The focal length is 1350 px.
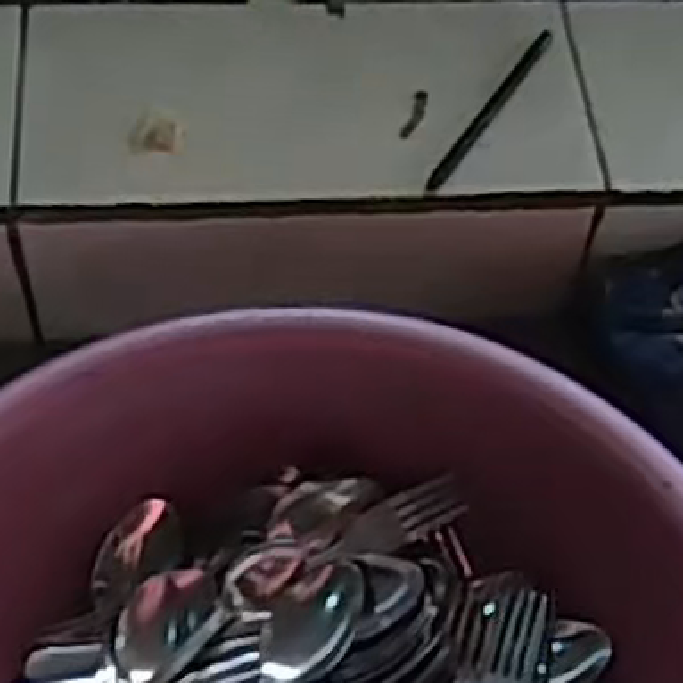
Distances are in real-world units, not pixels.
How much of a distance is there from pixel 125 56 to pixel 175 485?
242mm

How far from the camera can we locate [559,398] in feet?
1.951

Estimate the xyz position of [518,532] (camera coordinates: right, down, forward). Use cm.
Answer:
(8.1, 8.8, 62.1)

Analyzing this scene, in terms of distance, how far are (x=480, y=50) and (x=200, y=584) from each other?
32.5 centimetres

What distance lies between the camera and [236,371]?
628mm

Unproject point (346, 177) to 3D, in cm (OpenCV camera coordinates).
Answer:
(0.3, -8.4, 69.4)

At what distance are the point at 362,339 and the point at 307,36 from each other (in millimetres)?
212

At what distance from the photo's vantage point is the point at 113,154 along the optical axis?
701mm

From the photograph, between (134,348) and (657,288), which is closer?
(134,348)

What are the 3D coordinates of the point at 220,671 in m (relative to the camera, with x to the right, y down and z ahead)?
(-0.055, 0.151, 0.622)

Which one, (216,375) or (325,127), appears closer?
(216,375)

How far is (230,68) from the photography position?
2.407ft

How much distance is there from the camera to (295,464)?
25.56 inches

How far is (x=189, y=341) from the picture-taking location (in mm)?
619

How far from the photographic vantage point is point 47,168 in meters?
0.693

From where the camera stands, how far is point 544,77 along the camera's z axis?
2.435 ft

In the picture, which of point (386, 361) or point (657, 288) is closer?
point (386, 361)

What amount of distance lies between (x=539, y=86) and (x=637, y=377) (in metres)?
0.172

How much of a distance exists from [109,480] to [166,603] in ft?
0.212

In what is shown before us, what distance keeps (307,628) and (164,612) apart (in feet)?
0.211

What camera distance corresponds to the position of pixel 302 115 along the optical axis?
71.7 cm
